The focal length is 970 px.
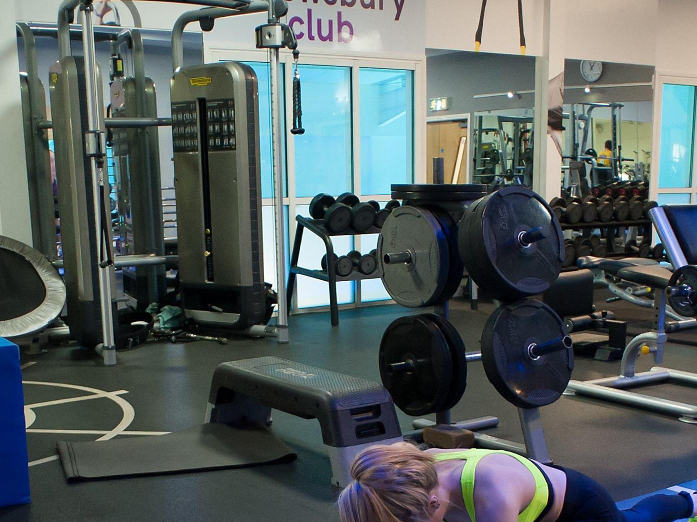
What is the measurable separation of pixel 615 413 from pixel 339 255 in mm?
3533

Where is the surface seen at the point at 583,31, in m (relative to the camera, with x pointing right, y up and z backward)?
(2.29, 2.22, -9.83)

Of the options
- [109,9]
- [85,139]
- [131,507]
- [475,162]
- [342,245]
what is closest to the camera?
[131,507]

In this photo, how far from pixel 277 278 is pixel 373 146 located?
223cm

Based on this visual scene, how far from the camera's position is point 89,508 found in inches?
135

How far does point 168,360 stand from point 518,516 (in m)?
4.47

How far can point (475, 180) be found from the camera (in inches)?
420

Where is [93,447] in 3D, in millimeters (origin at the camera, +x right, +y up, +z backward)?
(-1098, -806, -4102)

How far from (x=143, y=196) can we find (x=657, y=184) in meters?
6.07

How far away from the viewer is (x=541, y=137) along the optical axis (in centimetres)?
956

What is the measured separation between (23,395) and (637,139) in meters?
8.60

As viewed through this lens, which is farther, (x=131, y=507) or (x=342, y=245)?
(x=342, y=245)

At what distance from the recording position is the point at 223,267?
7009 mm

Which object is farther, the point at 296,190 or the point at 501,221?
the point at 296,190

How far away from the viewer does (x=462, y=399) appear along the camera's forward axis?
5009 mm

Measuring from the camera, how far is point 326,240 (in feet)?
22.7

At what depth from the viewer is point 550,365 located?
11.9 ft

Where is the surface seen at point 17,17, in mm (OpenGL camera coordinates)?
(-2252, 1637, -6776)

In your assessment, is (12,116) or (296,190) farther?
(296,190)

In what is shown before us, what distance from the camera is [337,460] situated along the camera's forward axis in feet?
11.5

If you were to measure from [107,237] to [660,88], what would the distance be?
684cm

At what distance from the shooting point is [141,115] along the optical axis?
275 inches

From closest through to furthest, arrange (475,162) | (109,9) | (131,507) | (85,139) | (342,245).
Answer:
1. (131,507)
2. (85,139)
3. (109,9)
4. (342,245)
5. (475,162)
